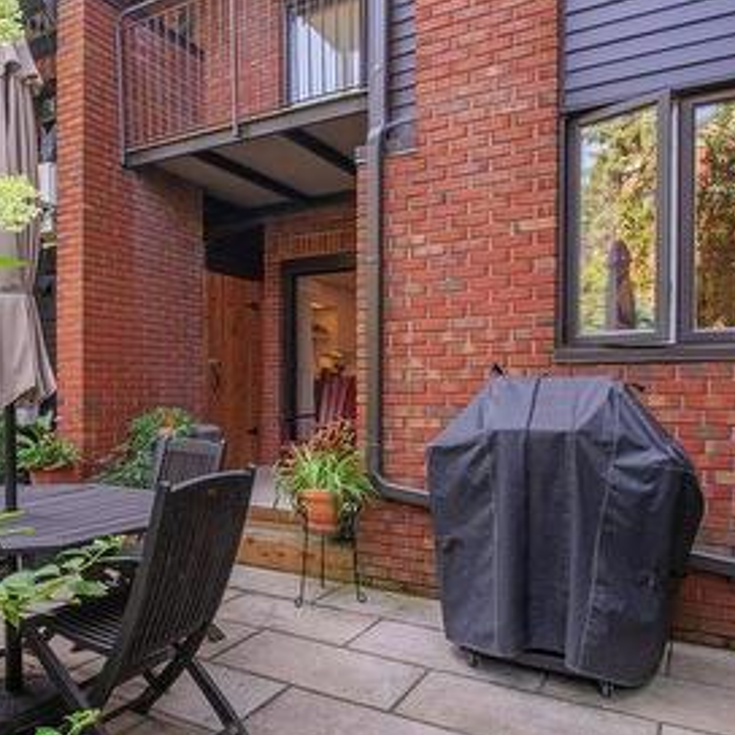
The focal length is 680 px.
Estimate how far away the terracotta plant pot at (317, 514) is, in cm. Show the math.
Endpoints: (323, 489), (323, 534)
Real size ≈ 26.6 cm
Size in pixels = 534 − 489 = 45 px
Depth = focal length × real size ÷ size in pixels = 680 × 26.6 ÷ 45 = 402.0 cm
